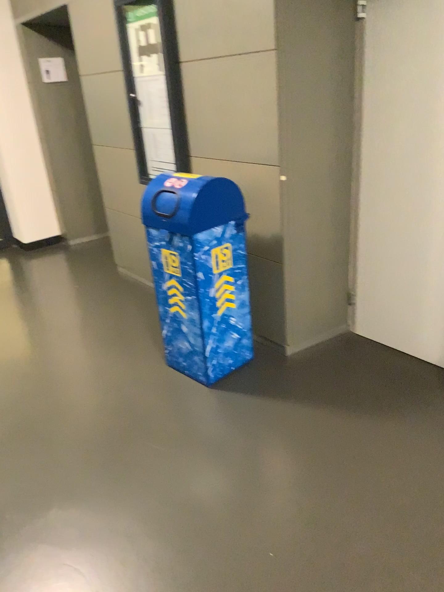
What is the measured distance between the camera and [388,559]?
162cm

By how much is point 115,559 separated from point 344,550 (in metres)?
0.79

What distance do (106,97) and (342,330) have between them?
235 centimetres

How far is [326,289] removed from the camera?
2.81 m

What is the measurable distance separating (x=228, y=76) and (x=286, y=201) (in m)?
0.70

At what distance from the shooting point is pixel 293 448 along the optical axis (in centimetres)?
214

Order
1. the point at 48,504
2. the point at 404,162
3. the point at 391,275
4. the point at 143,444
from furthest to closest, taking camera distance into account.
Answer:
the point at 391,275
the point at 404,162
the point at 143,444
the point at 48,504

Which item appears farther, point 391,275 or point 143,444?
point 391,275

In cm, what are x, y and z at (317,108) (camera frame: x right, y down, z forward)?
(47, -88, 238)

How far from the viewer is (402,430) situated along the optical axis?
2.18 meters

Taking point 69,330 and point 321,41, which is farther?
point 69,330

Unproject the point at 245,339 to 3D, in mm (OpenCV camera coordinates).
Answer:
(133, 278, 2703)

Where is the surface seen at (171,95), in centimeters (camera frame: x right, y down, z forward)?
(-30, -116, 292)

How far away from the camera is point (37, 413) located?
2.53 m

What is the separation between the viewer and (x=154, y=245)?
2539 millimetres

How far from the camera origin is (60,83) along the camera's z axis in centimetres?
471

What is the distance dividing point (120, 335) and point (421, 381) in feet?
6.08

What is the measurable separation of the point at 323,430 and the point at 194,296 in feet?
2.90

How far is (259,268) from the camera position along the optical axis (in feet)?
9.14

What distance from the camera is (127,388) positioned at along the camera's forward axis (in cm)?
268

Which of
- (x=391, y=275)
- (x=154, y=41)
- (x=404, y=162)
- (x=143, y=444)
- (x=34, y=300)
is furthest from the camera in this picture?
(x=34, y=300)

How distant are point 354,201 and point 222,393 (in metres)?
1.27

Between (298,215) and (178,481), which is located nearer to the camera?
(178,481)
